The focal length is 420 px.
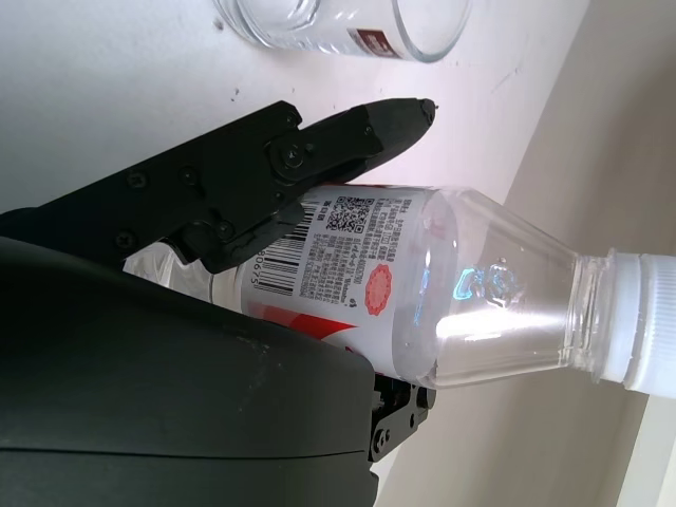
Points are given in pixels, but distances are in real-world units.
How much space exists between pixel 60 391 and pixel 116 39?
136 mm

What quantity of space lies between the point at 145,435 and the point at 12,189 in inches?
4.62

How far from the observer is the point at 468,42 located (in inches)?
14.56

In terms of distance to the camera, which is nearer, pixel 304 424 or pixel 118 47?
pixel 304 424

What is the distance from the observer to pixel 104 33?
13.6cm

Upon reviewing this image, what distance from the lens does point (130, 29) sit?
5.58 inches

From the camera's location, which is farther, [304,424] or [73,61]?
[73,61]

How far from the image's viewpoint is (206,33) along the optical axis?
165mm

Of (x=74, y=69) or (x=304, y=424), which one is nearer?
(x=304, y=424)

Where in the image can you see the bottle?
(424, 285)

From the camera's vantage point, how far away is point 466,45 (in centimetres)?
36.7

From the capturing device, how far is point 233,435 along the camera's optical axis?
6.4cm

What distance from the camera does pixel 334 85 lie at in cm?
23.8

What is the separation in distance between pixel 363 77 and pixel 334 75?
30mm

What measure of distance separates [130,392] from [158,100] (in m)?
0.14

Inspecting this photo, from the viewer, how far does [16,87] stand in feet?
0.40

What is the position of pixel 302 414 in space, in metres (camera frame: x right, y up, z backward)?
(-0.008, -0.029, -0.075)

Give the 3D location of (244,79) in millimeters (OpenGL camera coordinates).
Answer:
(-46, 79, -187)
